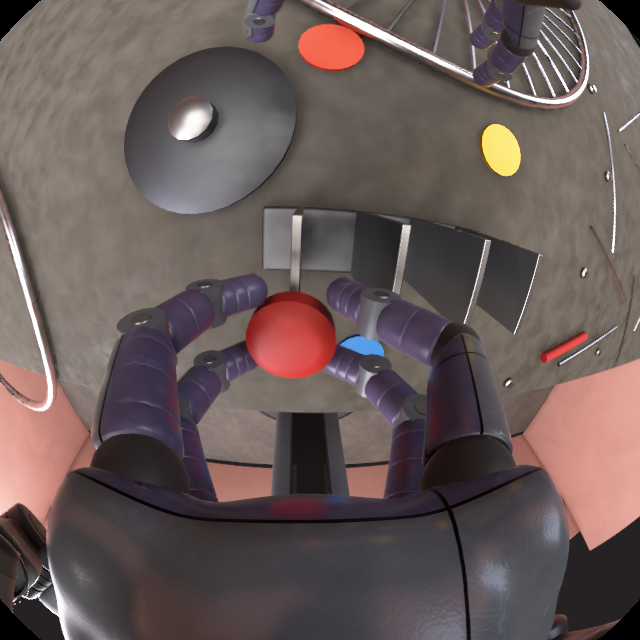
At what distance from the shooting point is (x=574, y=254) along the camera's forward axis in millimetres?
280

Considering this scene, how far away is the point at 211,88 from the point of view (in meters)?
0.164

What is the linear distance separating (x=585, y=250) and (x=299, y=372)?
21.39 inches

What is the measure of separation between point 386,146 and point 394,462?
27.7cm

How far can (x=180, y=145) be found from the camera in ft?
0.620

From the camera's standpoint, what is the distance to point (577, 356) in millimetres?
398

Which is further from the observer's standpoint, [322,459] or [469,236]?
[322,459]

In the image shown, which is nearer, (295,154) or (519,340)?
(295,154)

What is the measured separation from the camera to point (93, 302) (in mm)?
275

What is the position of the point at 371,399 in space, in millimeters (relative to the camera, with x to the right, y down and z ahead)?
(28, 43, 132)

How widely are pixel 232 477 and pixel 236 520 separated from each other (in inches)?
80.88

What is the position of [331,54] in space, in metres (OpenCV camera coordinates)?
(0.012, -0.276, 0.163)

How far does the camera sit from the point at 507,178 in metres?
0.232

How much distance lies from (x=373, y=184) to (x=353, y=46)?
17.0 centimetres

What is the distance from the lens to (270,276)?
282 millimetres

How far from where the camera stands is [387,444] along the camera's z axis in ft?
5.443

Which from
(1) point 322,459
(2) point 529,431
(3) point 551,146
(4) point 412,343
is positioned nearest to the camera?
(4) point 412,343

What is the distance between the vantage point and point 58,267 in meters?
0.242

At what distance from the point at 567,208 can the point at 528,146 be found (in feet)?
0.435

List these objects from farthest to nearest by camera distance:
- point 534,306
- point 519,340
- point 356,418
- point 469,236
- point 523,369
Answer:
point 356,418 > point 523,369 > point 519,340 > point 534,306 > point 469,236

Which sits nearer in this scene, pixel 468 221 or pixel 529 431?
pixel 468 221

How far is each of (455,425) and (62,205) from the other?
464 millimetres

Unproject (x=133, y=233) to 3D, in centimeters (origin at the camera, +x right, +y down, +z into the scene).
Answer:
(-22.7, -10.5, 24.2)
